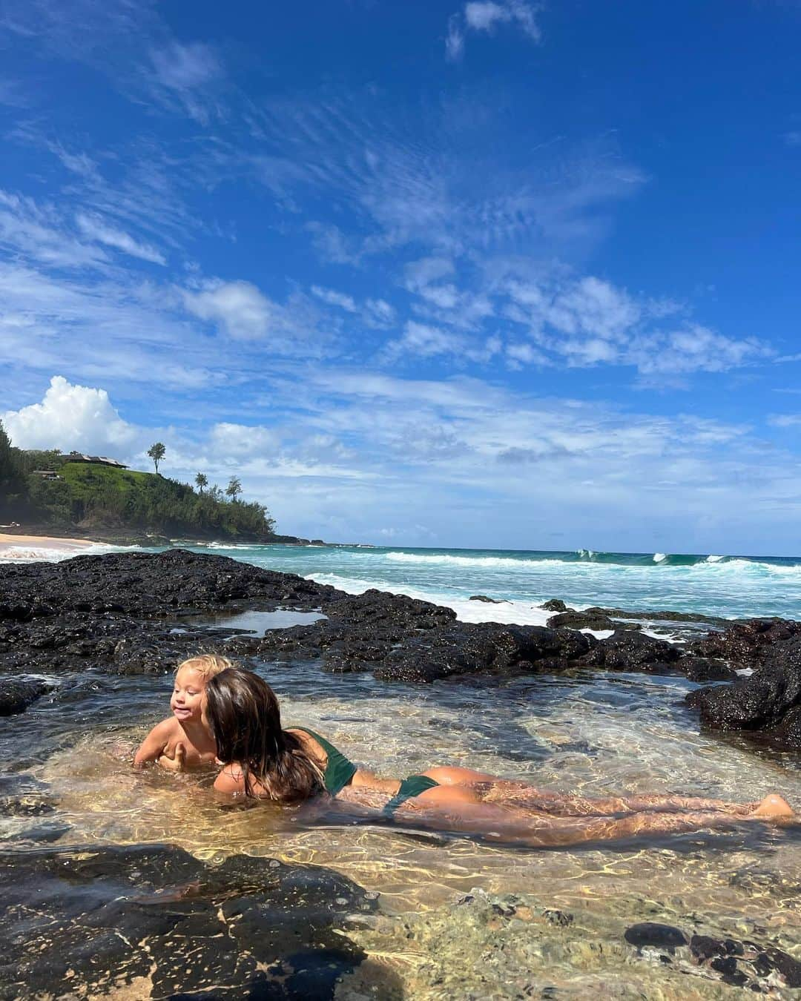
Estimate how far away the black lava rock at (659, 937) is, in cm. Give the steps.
Opposite edges: (624, 933), (687, 940)
Actual size ~ 27.7 cm
Size in the image = sqrt((687 - 624)**2 + (940 - 933)**2) = 63 px
Focal length ~ 690 px
Depth = focal length * actual size / size in the image = 690 * 27.7 / 63 = 303.4 cm
